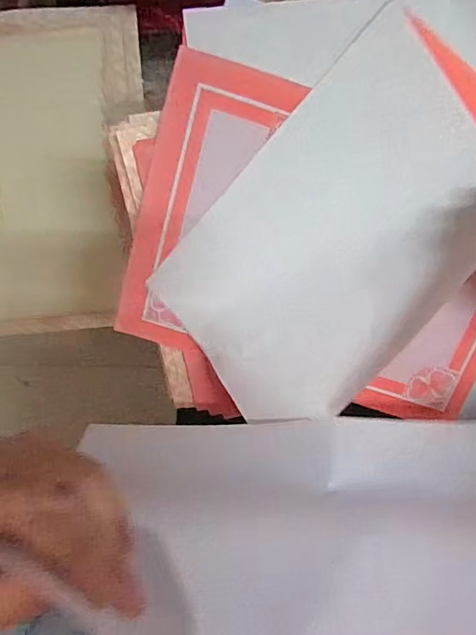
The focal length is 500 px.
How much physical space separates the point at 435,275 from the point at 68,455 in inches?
10.18

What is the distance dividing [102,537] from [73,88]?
0.54 meters

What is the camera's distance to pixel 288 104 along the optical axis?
340 millimetres

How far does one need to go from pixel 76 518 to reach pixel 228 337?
7.78 inches

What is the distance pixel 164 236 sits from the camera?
14.48 inches

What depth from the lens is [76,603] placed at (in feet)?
0.52

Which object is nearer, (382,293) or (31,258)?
(382,293)

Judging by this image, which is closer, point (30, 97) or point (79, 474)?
point (79, 474)

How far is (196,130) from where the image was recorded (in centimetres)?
35.0

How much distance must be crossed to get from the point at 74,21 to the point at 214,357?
0.44 metres

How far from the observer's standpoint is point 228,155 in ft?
1.16

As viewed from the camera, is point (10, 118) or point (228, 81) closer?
point (228, 81)

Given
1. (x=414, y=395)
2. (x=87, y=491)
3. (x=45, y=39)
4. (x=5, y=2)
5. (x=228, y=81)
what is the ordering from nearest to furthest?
(x=87, y=491) → (x=228, y=81) → (x=414, y=395) → (x=45, y=39) → (x=5, y=2)

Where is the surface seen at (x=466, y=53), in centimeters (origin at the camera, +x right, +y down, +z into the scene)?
(14.3, -16.3, 32.1)

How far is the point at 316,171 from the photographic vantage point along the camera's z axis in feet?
1.14

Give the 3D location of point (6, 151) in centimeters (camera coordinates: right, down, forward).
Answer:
(-26.1, -18.4, 60.1)

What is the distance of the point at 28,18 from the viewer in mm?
586

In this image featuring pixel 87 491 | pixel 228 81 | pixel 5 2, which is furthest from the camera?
pixel 5 2

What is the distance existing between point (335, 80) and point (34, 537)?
1.012 feet

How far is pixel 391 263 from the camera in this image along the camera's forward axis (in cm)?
34.3

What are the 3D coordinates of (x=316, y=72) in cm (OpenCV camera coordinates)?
(5.1, -15.5, 33.3)

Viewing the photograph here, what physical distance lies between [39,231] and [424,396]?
1.554ft

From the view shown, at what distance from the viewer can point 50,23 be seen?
583 millimetres
